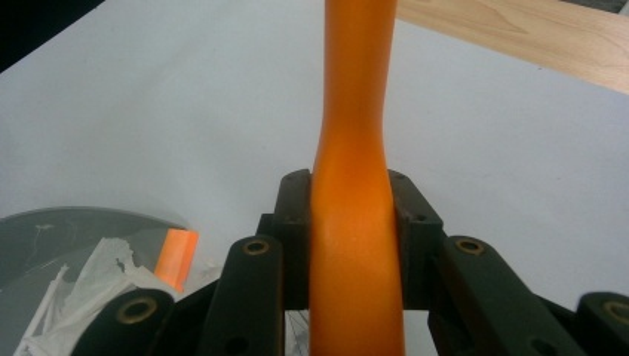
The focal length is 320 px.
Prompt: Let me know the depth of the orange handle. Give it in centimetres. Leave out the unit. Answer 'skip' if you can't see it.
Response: 10.1

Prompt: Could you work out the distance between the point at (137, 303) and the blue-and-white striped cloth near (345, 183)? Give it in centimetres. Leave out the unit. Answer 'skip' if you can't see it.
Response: skip

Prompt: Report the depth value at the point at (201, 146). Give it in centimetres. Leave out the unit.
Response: 21.8

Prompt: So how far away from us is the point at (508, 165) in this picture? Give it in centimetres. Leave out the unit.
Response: 17.8

